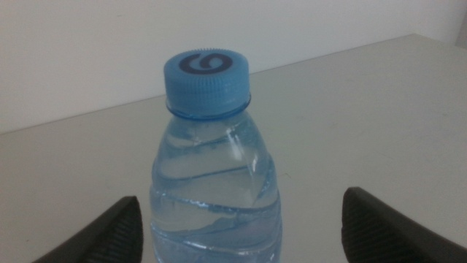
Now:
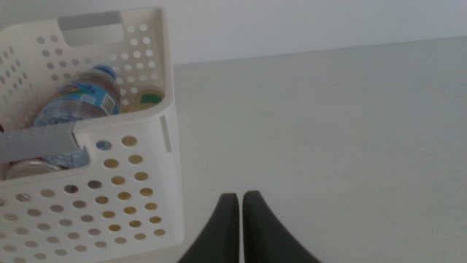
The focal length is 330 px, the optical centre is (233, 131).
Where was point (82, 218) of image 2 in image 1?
out of view
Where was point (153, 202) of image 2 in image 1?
out of view
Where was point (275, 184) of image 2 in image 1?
out of view
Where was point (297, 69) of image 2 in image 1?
[53, 136]
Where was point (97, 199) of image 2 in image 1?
out of view
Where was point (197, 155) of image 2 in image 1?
out of view
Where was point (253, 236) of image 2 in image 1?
on the gripper
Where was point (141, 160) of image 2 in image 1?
out of view
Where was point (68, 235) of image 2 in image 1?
out of view
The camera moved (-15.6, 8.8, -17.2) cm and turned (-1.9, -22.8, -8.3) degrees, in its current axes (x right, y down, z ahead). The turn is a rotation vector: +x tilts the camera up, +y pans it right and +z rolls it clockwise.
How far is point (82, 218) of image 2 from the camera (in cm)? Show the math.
Same point in image 1: out of view, so can't triangulate
Depth by eye ≈ 24.7 cm
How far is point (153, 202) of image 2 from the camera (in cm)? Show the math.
Same point in image 1: out of view, so can't triangulate
Depth by eye ≈ 25.1 cm
